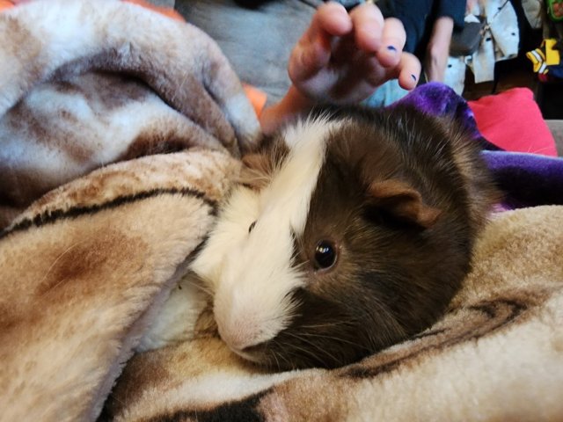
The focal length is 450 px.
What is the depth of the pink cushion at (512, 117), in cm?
56.0
